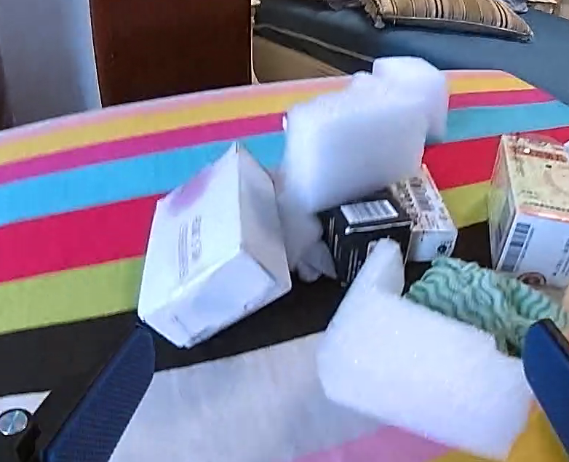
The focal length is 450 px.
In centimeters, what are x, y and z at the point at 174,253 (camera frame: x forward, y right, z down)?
(21.6, -5.4, 1.1)

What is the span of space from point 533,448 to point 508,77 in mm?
558

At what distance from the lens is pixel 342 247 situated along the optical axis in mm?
238

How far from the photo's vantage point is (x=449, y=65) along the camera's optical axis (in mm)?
1129

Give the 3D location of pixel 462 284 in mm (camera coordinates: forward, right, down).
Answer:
(201, 84, 26)

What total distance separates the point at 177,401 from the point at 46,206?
213 mm

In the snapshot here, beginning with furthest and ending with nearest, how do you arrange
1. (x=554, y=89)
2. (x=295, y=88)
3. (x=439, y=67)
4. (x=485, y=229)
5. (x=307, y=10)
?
(x=307, y=10) > (x=439, y=67) > (x=554, y=89) > (x=295, y=88) > (x=485, y=229)

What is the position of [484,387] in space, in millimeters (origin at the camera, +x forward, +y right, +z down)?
(147, 72, 59)

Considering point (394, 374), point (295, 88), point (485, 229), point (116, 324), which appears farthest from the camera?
point (295, 88)

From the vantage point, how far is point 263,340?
227 mm

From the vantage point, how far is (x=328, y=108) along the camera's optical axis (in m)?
0.224

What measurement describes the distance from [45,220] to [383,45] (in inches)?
48.94

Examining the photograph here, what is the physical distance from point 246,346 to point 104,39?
2.041 ft

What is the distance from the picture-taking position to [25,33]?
1.179 m

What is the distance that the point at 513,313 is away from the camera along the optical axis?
189 millimetres

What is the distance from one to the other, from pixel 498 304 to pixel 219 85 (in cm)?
71.0

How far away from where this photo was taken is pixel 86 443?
0.077m

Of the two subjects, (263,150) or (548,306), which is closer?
(548,306)

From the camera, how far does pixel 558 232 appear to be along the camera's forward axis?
0.725 ft

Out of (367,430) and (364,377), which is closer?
(364,377)

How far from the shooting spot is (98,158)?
1.258 feet

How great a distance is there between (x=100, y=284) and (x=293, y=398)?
0.453 ft

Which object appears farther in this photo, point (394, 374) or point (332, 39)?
point (332, 39)
